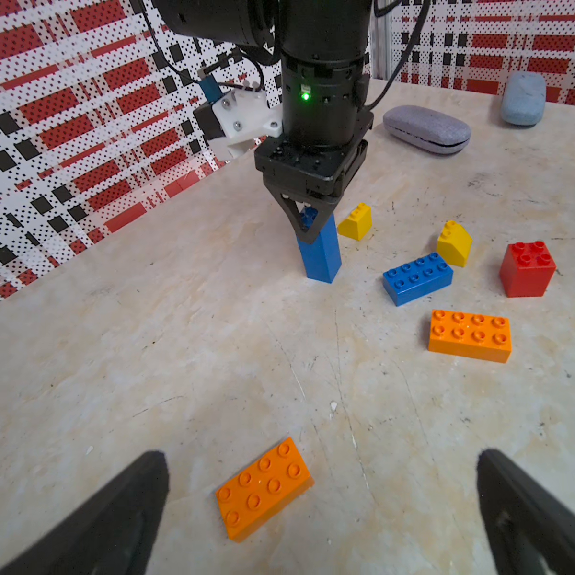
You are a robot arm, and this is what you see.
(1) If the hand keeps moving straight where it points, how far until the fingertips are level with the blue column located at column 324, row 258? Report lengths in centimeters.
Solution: 25.5 cm
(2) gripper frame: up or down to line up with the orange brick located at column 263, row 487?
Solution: down
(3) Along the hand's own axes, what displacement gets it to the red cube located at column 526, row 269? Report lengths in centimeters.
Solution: right 18.7 cm; down 3.2 cm; forward 20.3 cm
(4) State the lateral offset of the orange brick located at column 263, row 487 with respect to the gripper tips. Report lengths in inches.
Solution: left 1.5 in
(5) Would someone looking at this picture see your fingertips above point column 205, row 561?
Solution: yes
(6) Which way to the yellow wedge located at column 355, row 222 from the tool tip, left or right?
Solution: right
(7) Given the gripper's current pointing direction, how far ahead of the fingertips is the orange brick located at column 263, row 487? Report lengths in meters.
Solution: 0.079 m
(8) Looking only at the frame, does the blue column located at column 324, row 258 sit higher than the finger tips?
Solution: yes
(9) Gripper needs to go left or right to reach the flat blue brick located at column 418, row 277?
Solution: right
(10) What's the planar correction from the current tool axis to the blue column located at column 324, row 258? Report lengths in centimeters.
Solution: right 0.6 cm; down 4.4 cm
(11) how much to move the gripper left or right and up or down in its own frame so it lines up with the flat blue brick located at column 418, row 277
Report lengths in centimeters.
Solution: right 9.9 cm; down 5.2 cm
